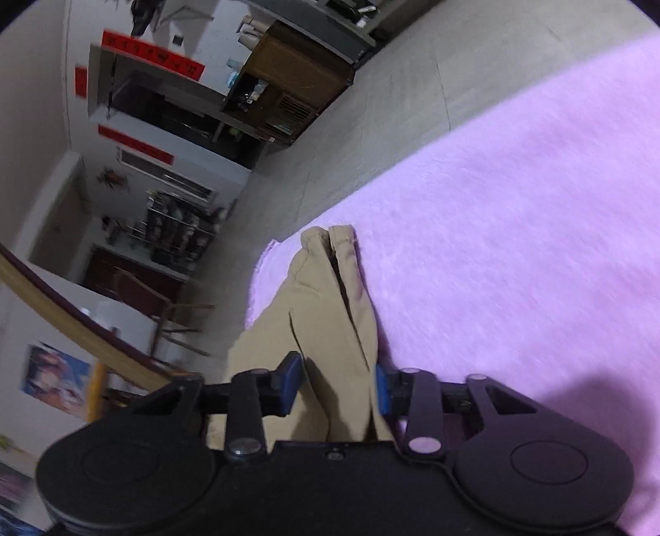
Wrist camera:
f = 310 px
- From the camera, how far is the spot at (397, 321)? In centimetres, please. Number only.
= 18
- the wooden cabinet near (297, 83) or the pink cloth near (516, 231) nearer to camera
= pink cloth
- Could you estimate how far the spot at (563, 410) is from the camera? In centimetres, please. Number only.
= 9
- How much distance separates the camera from the spot at (500, 379)? In centimetres, please. Number only.
= 11
- How far is the spot at (112, 196) from me, looking through this camera? In centimetres, please. Number only.
= 344
